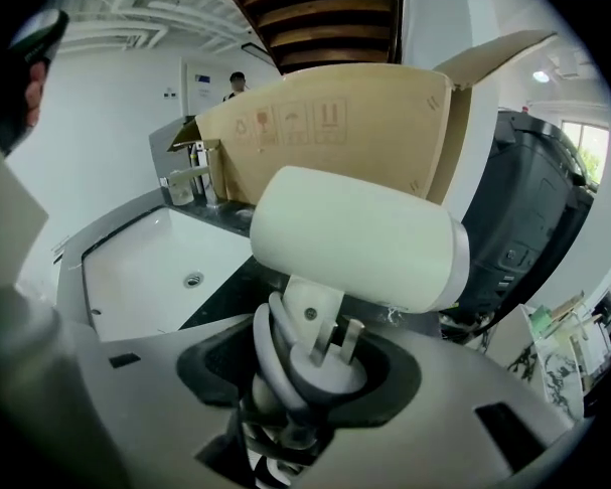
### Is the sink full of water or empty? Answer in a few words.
It is empty

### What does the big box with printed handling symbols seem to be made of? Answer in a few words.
Brown cardboard

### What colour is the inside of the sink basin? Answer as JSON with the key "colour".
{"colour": "white"}

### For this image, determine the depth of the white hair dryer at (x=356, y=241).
65 millimetres.

